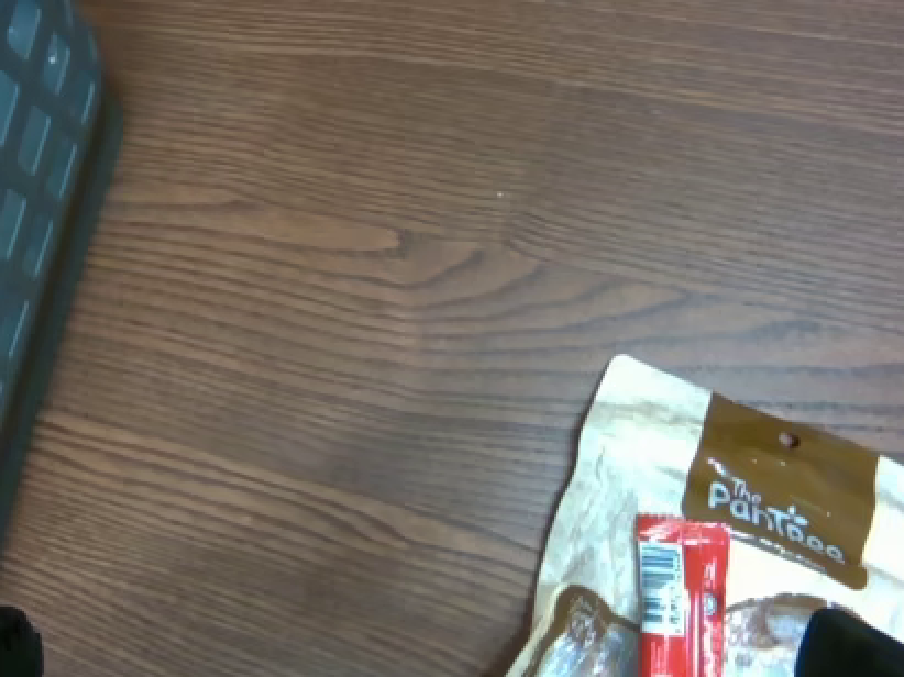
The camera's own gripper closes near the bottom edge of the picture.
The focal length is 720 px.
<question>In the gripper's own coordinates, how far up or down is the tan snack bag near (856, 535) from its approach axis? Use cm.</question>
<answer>9.4cm down.</answer>
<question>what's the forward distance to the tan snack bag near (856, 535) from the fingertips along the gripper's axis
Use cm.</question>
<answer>Approx. 15.0cm.</answer>
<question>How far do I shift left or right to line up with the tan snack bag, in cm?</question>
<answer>17.1cm to the right.</answer>
